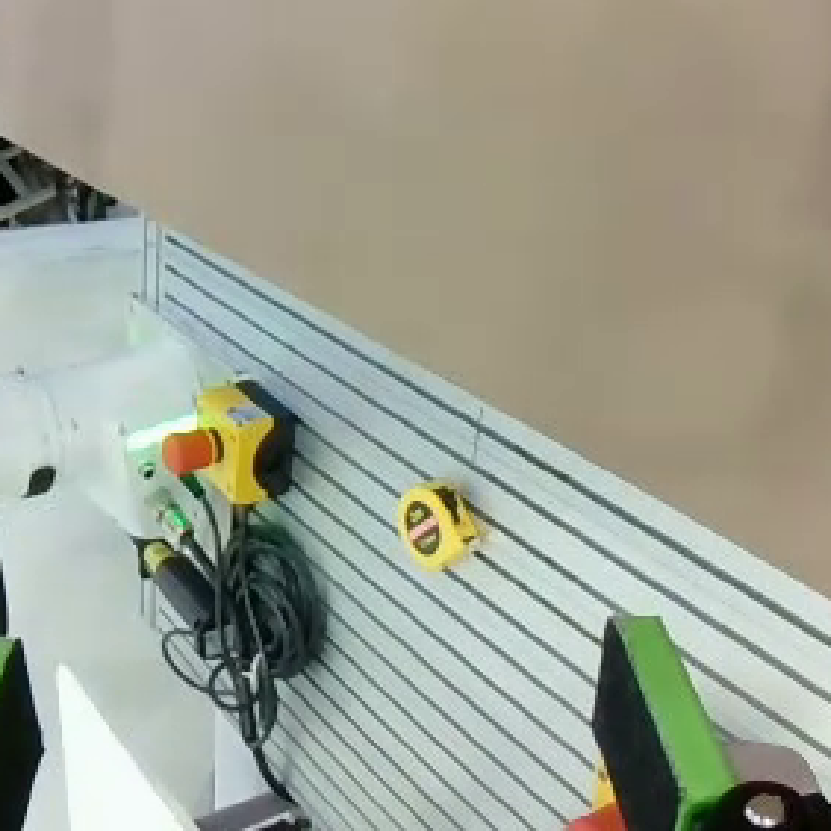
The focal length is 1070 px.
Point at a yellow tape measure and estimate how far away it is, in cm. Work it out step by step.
Pixel: (437, 528)
Opposite edges: (416, 486), (453, 560)
Size in pixels = √((453 − 416)² + (560 − 486)²) = 83 px
Actual size ≈ 5.7 cm
Distance from the camera = focal length × actual size ÷ size in pixels = 1070 × 5.7 ÷ 83 = 73.5 cm
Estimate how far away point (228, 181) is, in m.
0.654
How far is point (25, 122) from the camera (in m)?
0.947
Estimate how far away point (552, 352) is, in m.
0.445
